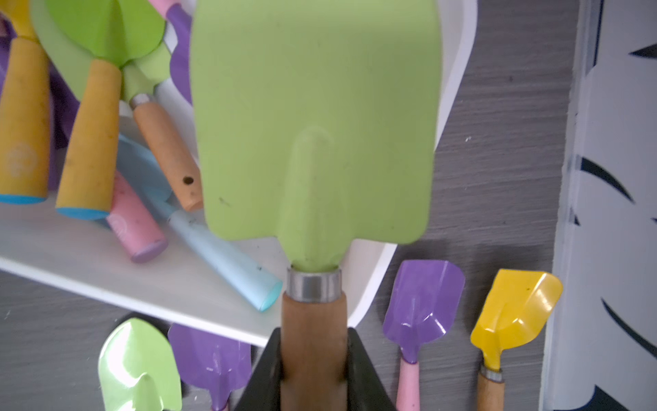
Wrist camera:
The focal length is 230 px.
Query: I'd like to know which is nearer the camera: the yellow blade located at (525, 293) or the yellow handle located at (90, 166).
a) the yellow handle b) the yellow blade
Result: a
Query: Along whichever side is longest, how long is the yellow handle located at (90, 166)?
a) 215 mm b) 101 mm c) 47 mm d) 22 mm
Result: b
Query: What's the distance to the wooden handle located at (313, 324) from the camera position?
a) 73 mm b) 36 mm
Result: a
